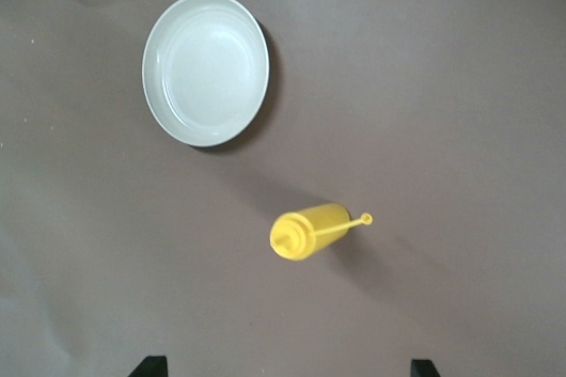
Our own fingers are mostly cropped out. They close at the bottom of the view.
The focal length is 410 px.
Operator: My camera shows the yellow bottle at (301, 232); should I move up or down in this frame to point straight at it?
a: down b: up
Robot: b
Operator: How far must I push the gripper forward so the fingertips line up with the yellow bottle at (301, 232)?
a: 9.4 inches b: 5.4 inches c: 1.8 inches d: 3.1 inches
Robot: a
